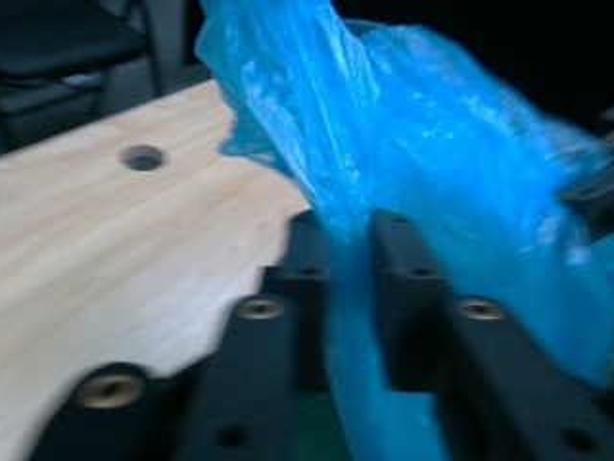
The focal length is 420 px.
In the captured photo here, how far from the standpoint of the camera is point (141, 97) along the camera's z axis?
61.37 inches

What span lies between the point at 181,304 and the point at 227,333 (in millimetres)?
321

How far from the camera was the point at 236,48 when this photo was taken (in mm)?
120

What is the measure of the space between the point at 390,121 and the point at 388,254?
0.072 m

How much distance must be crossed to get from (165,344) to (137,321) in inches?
1.29

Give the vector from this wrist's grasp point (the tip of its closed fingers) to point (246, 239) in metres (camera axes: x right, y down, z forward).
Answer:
(-0.073, 0.003, 0.323)

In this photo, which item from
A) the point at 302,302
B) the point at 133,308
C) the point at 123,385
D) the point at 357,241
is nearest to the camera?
the point at 123,385

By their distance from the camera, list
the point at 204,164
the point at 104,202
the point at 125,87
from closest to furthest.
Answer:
the point at 104,202
the point at 204,164
the point at 125,87

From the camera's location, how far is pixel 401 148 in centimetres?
13.9

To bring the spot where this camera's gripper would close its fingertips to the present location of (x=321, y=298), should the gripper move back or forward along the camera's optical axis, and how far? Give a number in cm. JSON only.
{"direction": "back", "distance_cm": 3.4}

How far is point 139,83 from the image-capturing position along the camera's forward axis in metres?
1.616

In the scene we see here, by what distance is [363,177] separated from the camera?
0.120 m

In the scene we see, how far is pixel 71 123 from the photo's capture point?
4.390ft

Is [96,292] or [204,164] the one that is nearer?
[96,292]

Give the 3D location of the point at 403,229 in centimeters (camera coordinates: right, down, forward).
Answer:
(2.2, 0.0, 9.6)

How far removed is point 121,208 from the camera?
42.4 cm

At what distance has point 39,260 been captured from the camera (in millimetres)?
364

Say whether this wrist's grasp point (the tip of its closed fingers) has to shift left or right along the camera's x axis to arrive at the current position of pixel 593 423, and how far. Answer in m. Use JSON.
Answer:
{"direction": "right", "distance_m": 0.023}

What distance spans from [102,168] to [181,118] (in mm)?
139

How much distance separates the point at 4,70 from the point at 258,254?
767 millimetres

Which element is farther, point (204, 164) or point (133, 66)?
point (133, 66)

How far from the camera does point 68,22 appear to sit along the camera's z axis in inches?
38.54

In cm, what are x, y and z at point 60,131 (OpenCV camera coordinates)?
(-78.3, -31.4, 130.7)

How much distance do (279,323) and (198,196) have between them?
41.3 centimetres

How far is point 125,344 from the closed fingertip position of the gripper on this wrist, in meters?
0.281

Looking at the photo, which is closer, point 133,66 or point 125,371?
point 125,371

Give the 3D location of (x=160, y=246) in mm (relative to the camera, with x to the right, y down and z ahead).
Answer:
(-143, 16, 403)
